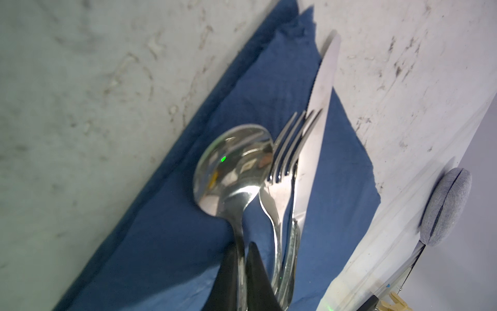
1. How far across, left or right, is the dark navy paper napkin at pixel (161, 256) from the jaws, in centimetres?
Best guess: 3.4 cm left.
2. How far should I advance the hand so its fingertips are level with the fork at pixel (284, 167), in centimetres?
Around 1.7 cm to go.
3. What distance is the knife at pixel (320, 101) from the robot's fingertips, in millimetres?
Looks like 84 mm.
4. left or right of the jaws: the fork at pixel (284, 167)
Right.
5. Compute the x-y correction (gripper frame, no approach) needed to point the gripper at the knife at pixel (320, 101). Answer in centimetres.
It's 3.9 cm right and 7.0 cm up in the gripper's frame.
